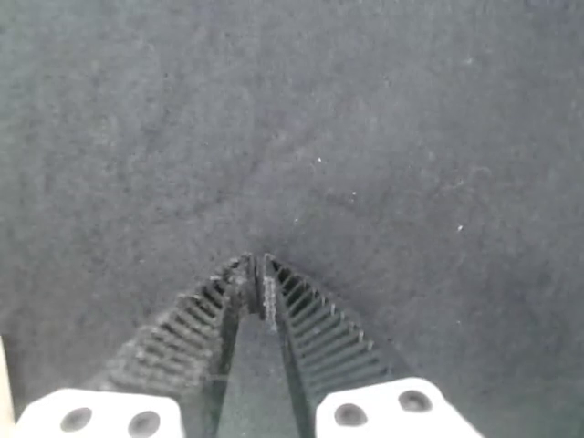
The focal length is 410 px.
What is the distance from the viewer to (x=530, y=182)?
12.8 centimetres

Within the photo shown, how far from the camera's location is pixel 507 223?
0.129 m

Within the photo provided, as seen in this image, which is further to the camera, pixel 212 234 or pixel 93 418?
pixel 212 234

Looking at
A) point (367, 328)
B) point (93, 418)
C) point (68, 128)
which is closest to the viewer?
point (93, 418)

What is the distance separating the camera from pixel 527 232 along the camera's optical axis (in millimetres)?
130

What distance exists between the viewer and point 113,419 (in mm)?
71

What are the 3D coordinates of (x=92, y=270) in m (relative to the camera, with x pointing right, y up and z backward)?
(-0.059, -0.018, -0.126)

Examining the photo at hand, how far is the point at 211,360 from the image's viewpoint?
86 millimetres

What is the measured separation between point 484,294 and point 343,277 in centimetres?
4.6

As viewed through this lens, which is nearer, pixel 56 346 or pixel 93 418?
pixel 93 418

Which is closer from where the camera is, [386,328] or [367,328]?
[367,328]

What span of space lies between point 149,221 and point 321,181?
0.053 meters

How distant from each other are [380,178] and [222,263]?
55 millimetres

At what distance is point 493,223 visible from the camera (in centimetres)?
12.9

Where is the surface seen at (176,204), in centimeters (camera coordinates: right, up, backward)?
(-3.3, 0.2, -12.4)

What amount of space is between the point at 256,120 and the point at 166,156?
0.028 metres

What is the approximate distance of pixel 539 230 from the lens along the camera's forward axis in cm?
13.0

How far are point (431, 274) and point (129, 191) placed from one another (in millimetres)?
96

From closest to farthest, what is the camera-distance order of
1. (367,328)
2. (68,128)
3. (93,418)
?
(93,418)
(367,328)
(68,128)

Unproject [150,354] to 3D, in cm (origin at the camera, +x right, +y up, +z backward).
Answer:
(-2.8, -2.9, -8.6)

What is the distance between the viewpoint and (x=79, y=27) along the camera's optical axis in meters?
0.115

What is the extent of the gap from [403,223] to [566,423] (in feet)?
0.303

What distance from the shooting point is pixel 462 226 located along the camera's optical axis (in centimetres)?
12.9
